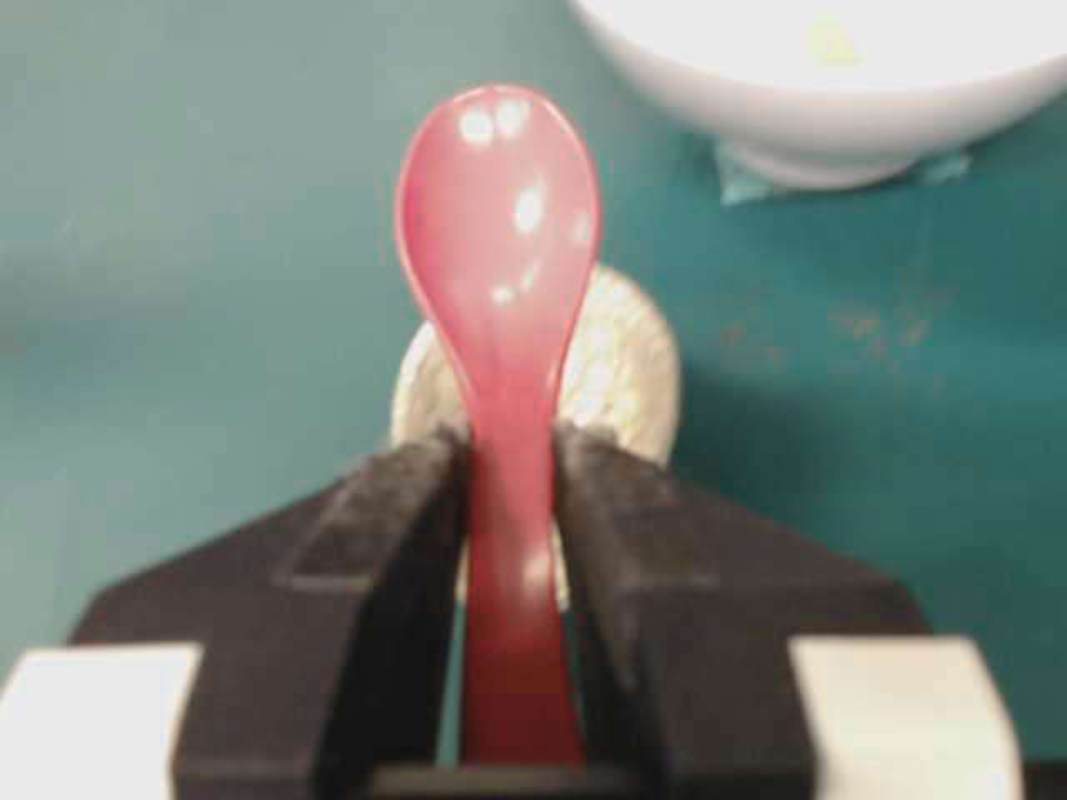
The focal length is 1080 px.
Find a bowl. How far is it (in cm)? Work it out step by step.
Pixel: (834, 125)
Edge pixels: (656, 103), (1049, 103)
Span in the image = 1049 - 656 = 393 px
Real span ≈ 8.9 cm
Depth = focal length * real span / span in the image = 1080 * 8.9 / 393 = 24.5 cm
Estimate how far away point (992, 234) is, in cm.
28.5
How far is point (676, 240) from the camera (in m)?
0.297
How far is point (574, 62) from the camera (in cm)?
34.6
